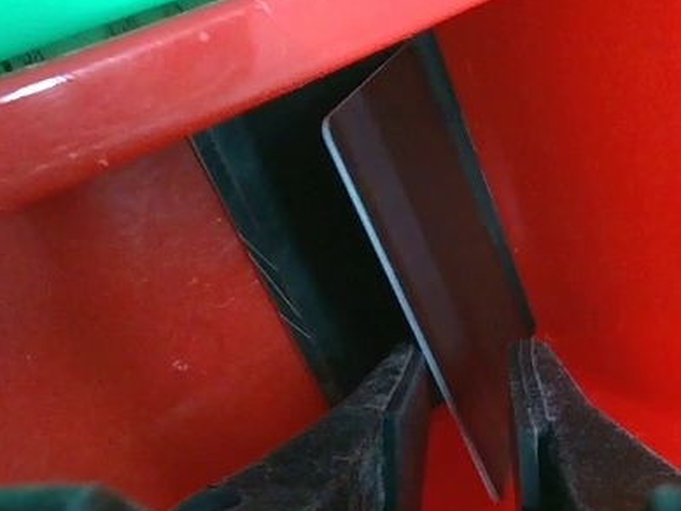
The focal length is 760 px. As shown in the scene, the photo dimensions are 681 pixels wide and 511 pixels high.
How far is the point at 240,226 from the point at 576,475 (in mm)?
99

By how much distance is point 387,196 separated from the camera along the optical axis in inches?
5.87

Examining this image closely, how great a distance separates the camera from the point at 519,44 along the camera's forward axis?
5.64 inches

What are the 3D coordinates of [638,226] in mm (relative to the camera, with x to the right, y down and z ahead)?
(57, -6, 139)

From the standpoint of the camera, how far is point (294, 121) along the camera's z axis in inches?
6.30

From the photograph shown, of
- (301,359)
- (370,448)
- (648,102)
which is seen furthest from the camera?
(301,359)

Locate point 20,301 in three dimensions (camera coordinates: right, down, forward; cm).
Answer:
(-5.4, 0.8, 14.7)

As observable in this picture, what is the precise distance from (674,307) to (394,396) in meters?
0.066

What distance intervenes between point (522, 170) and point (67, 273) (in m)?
0.092

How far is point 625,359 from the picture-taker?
0.163m

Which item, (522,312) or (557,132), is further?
(522,312)

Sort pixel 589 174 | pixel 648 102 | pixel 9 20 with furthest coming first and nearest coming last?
pixel 589 174, pixel 648 102, pixel 9 20

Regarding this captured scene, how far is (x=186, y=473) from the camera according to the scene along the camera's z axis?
0.540 feet

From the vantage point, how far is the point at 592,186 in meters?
0.145

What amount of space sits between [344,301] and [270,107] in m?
0.045

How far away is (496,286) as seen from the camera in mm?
181

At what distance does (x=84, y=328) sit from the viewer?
0.152m

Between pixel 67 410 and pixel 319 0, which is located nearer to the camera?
pixel 319 0

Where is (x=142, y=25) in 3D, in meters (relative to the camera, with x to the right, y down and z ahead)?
(-0.018, -0.022, 0.077)

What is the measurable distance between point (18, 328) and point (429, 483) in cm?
8.8

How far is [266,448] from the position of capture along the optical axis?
0.171 metres

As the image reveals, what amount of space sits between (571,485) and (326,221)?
0.102 meters

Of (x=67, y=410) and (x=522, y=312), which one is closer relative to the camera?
(x=67, y=410)
